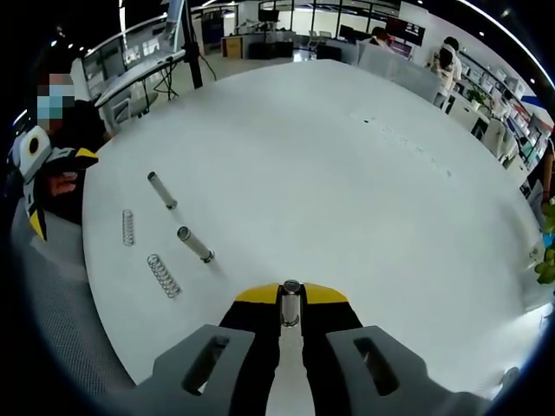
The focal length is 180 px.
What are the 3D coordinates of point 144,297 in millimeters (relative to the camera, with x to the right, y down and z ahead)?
(-154, 101, 140)

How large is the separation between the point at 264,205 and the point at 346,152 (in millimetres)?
163

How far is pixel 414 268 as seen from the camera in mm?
168

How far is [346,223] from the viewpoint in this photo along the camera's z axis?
201mm

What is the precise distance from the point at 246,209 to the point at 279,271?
3.19 inches

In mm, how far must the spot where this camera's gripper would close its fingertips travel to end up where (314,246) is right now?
69

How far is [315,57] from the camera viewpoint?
3.296m

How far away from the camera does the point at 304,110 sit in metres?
0.351

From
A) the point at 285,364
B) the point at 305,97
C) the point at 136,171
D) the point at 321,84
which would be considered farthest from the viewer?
the point at 321,84

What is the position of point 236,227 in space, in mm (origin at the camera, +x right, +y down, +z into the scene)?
(-52, 23, 195)

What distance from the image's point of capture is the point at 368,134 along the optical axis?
0.311 meters

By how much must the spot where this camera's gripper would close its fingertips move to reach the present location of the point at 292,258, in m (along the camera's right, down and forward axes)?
(0.005, -0.010, 0.052)

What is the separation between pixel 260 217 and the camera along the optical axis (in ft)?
0.668

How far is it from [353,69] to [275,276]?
945mm

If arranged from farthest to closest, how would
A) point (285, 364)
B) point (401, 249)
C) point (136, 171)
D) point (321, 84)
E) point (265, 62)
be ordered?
point (265, 62)
point (321, 84)
point (136, 171)
point (401, 249)
point (285, 364)

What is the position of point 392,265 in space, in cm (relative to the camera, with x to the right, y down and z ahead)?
(12.0, 6.6, 17.1)

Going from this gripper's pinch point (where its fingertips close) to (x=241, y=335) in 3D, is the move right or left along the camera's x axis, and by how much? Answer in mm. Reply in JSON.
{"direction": "left", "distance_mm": 20}

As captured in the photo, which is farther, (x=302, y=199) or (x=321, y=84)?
(x=321, y=84)

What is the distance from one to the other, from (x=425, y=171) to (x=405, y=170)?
57mm

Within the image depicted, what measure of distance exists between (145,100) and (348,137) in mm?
2236

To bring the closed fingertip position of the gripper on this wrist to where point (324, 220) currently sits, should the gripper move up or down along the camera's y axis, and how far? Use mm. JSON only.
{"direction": "up", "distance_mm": 46}

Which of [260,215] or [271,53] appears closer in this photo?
[260,215]

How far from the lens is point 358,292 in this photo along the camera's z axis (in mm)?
157

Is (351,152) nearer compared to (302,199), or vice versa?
(302,199)

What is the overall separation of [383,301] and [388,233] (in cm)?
8.2

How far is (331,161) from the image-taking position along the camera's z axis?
25.9 centimetres

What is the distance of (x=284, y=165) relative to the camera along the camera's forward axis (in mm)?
251
